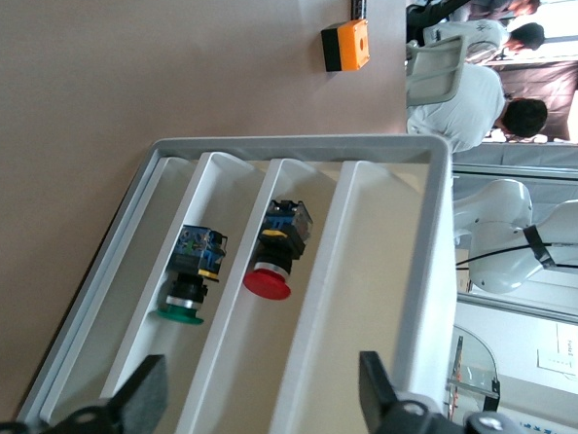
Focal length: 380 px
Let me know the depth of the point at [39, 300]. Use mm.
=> The camera sees the point at [39, 300] at a depth of 308 mm.
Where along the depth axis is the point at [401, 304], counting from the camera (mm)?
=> In this image, the depth of the point at [401, 304] is roughly 238 mm.
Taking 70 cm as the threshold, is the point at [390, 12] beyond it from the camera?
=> Yep.
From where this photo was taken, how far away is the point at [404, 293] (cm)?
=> In this image, the depth of the point at [404, 293] is roughly 24.1 cm.
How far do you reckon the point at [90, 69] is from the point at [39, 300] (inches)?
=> A string stretched from the point at [90, 69] to the point at [39, 300] would measure 7.9 in.
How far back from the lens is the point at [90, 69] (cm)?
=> The point at [90, 69] is at a depth of 32.5 cm.
